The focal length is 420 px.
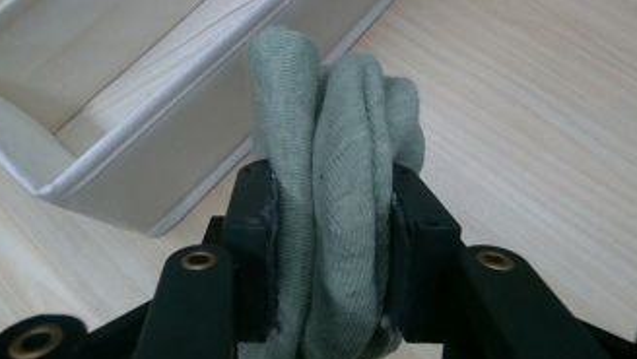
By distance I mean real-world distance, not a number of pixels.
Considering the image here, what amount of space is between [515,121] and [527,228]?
0.07 meters

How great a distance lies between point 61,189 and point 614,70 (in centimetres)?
34.1

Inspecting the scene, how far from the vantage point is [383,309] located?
0.09 meters

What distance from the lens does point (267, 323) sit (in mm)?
78

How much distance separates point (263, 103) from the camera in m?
0.10

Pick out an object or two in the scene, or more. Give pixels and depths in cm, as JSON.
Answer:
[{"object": "cloth", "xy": [331, 216], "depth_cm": 8.4}, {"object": "box", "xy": [138, 72], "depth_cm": 28.6}]

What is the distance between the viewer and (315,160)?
3.62 inches

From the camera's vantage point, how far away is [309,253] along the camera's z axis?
88mm

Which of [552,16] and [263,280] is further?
[552,16]

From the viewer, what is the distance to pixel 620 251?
0.860ft

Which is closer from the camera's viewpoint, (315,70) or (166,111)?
(315,70)

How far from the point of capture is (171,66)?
28.5 cm

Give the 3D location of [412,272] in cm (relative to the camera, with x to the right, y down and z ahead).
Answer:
(1.7, 1.7, 7.8)

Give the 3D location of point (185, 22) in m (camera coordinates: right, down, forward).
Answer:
(-0.098, -0.115, 0.299)

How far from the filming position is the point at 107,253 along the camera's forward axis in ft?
0.85

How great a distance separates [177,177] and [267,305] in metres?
0.17

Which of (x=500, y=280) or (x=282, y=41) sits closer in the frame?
(x=500, y=280)
